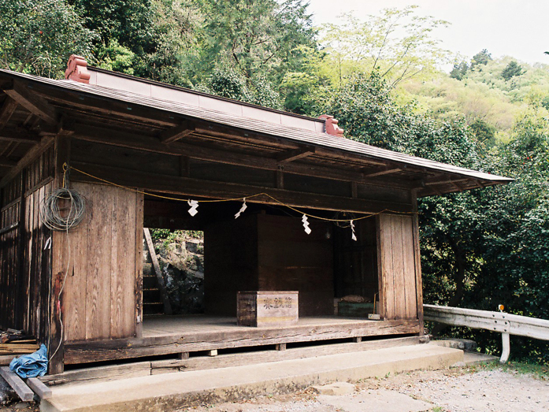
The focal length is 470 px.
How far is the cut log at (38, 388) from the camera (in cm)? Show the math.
Edges: (28, 377), (49, 398)
True span: about 31.8 cm
Span in the image = sqrt((49 - 28)^2 + (398 - 377)^2) = 30 px
Depth = focal length * true span / span in the image = 470 * 31.8 / 30 = 498.2 cm
